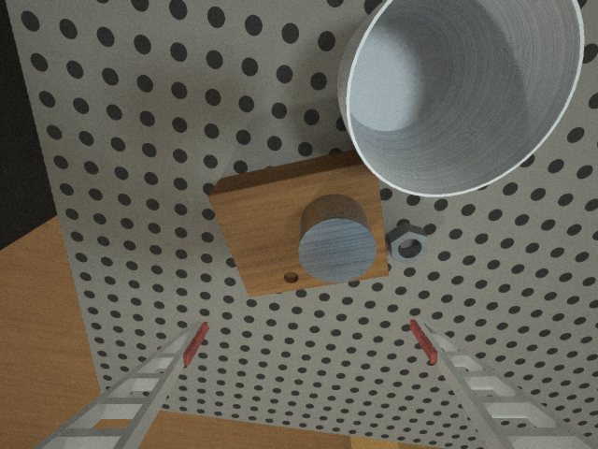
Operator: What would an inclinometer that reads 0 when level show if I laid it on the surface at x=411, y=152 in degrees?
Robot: 86
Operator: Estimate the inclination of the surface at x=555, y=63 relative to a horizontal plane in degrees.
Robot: 90
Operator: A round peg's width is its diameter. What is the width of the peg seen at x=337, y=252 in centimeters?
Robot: 4.2
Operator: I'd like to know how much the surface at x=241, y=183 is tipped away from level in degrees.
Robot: 90
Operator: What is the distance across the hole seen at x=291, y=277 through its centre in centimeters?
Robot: 1.0
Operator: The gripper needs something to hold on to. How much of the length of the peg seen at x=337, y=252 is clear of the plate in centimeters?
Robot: 3.1
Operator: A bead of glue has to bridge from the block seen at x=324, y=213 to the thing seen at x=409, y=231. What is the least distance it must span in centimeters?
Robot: 0.7
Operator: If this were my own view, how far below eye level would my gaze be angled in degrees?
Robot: 61
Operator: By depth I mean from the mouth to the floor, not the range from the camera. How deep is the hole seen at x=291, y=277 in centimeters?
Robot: 0.6
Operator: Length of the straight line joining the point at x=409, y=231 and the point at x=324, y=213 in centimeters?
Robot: 8.2
